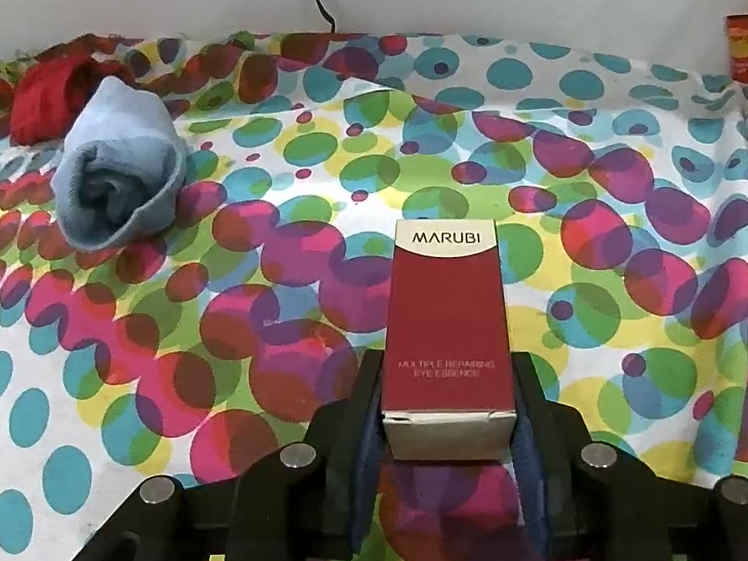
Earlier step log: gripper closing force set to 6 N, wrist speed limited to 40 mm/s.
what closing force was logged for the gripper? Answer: The closing force was logged as 6 N.
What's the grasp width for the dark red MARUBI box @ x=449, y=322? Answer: 2.8 cm.
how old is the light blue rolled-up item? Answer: Can't tell from the photo.
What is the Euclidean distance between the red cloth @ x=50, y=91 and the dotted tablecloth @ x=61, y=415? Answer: 19.1 cm.
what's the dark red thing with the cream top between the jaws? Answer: A MARUBI eye essence box
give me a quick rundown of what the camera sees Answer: A dark red MARUBI eye essence box sits between two black gripper jaws over a cloth covered in multicoloured dots. A rolled light blue cloth item and a bundled red one lie at the upper left. A plain pale wall is behind, with part of a red and yellow item at the top right edge.
